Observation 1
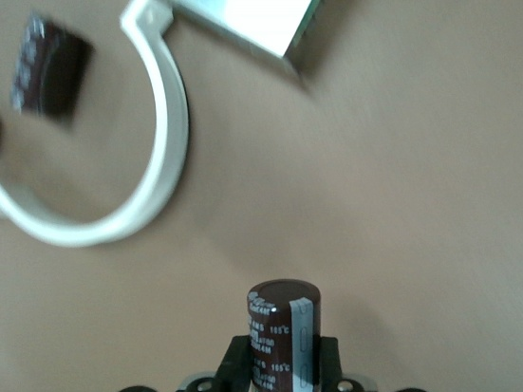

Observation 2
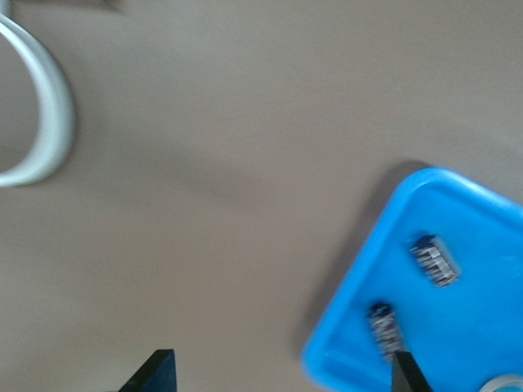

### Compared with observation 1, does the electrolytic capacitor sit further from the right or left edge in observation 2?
Left.

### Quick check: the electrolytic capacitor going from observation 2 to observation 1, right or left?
Left.

